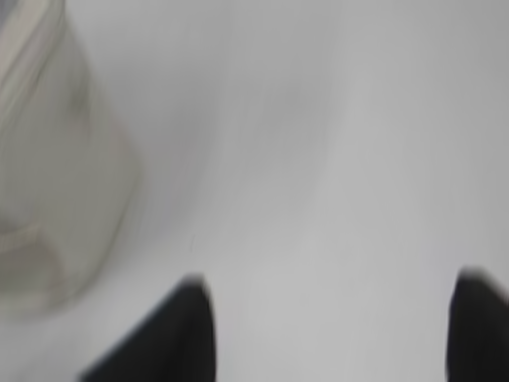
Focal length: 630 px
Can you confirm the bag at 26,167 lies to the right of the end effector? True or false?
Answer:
False.
